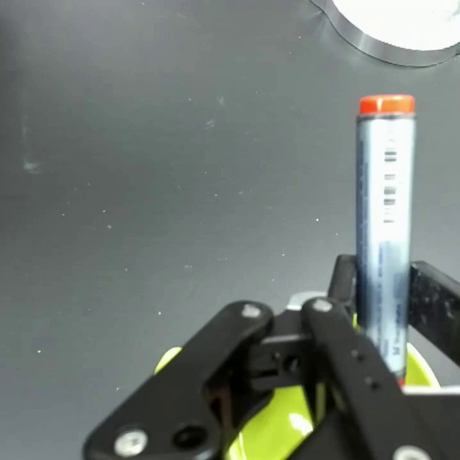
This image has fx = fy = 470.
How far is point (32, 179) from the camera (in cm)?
31.2
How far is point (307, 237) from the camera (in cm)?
32.7
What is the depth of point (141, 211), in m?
0.314
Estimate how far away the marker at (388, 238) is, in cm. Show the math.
Real span: about 1.7 cm
Opposite edges: (357, 238), (409, 238)
Span in pixels = 409 - 357 = 52 px
Distance = focal length * real span / span in pixels = 470 * 1.7 / 52 = 15.4 cm
